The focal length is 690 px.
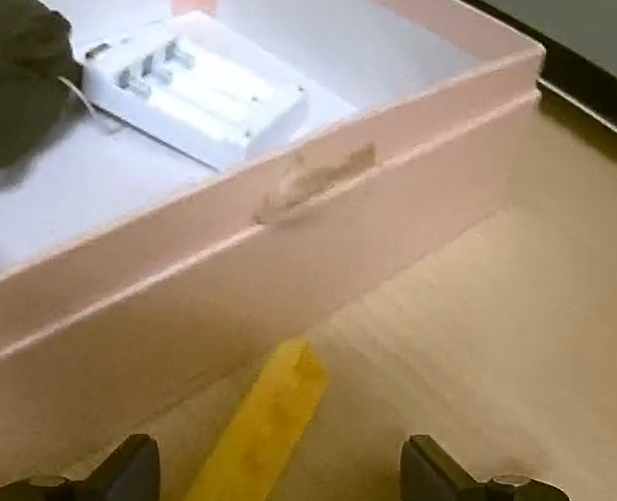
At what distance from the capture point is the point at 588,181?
26.9 cm

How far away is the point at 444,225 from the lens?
221mm

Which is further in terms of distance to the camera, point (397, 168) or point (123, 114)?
point (123, 114)

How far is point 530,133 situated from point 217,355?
18.8 centimetres

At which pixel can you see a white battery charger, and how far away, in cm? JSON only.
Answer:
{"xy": [198, 99], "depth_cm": 25.3}

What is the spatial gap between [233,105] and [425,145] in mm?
95

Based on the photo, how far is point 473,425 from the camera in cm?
17.9

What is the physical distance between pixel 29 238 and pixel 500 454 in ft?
0.52

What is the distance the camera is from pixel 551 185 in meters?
0.26

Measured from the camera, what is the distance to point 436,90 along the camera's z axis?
175 millimetres

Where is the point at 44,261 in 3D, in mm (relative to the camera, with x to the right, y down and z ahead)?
(-47, 2, 117)

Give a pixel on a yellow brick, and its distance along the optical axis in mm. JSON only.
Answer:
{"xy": [248, 459], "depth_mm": 156}

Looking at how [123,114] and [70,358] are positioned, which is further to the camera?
[123,114]

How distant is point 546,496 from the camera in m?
0.10

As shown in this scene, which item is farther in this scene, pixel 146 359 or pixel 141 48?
pixel 141 48

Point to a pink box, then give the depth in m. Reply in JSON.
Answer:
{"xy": [368, 227], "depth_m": 0.186}

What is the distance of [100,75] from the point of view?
24.4 cm

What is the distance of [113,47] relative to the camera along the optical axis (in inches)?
10.10

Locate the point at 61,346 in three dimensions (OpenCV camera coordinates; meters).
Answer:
(-0.049, 0.019, 0.130)

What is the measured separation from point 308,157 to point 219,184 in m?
0.02
